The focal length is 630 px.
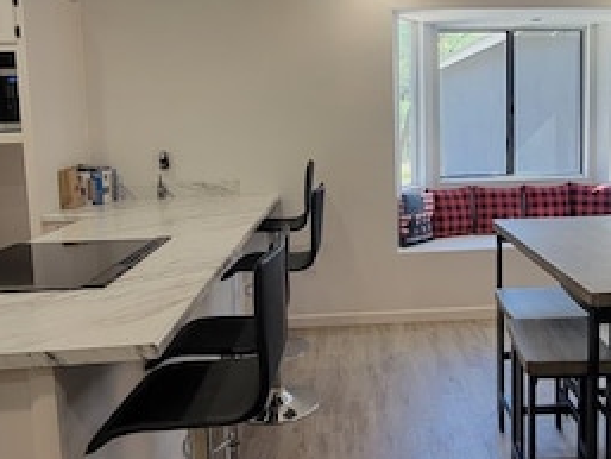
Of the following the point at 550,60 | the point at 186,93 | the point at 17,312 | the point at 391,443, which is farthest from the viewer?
the point at 550,60

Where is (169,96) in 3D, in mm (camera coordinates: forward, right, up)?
(4034, -803, 849)

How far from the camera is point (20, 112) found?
348 cm

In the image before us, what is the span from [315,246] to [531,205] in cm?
204

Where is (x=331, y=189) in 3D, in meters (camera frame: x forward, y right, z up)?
(4.08, 0.20, 0.28)

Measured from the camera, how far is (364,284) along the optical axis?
4208mm

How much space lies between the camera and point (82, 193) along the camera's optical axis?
154 inches

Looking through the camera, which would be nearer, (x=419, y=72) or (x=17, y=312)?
(x=17, y=312)

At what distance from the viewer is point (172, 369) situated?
1.90 m

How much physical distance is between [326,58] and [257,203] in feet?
3.45

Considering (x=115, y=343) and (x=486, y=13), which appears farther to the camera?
(x=486, y=13)

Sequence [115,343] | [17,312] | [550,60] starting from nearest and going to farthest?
1. [115,343]
2. [17,312]
3. [550,60]

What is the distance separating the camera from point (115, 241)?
2.69 metres

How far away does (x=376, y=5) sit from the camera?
3.84 m

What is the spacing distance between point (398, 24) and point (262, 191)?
4.99 feet

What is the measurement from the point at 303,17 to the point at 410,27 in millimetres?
1052

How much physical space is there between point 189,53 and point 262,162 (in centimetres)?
81

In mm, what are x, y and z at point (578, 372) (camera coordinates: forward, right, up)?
(1886, 858, -440)

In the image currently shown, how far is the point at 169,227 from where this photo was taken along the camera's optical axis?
117 inches

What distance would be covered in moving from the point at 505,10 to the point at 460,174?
143cm

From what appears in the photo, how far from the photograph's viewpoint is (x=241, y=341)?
207cm

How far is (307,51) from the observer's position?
12.9 feet
